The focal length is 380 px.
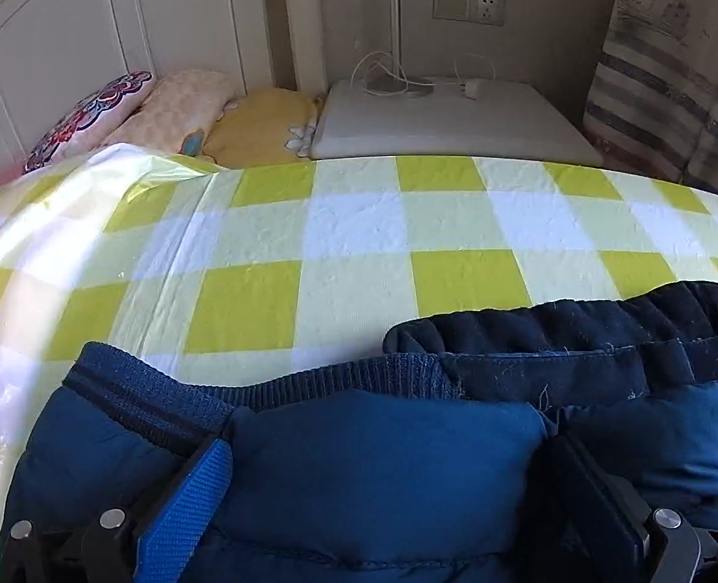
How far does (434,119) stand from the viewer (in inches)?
25.28

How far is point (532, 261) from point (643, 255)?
8.4 centimetres

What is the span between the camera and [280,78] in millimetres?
808

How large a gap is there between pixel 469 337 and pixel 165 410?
110mm

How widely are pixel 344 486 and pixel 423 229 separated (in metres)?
0.152

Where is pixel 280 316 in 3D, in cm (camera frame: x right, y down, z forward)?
(-3.7, 1.2, 17.9)

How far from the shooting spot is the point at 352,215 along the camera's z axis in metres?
0.220

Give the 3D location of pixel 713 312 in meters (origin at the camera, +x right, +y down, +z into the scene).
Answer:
(0.179, 0.004, 0.131)

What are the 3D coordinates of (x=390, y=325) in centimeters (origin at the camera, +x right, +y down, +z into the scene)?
(1.4, 1.5, 17.0)

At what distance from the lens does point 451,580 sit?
0.073m

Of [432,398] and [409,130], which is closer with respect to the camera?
[432,398]

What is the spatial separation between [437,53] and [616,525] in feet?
3.187

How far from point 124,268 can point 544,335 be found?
0.243 m

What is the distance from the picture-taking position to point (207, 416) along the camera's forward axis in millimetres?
109

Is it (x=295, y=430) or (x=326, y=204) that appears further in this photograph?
(x=326, y=204)

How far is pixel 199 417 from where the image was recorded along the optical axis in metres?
0.108

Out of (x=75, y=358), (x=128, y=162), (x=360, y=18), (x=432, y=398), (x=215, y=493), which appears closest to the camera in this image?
(x=215, y=493)

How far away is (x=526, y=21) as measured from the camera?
69.3 cm

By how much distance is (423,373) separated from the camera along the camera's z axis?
11.2 centimetres

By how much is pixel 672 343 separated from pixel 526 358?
0.067 m

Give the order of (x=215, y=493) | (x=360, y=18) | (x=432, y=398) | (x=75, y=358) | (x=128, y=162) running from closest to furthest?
(x=215, y=493) → (x=432, y=398) → (x=75, y=358) → (x=128, y=162) → (x=360, y=18)

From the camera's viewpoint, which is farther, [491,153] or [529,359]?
[491,153]

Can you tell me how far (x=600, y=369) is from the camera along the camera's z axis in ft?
0.357
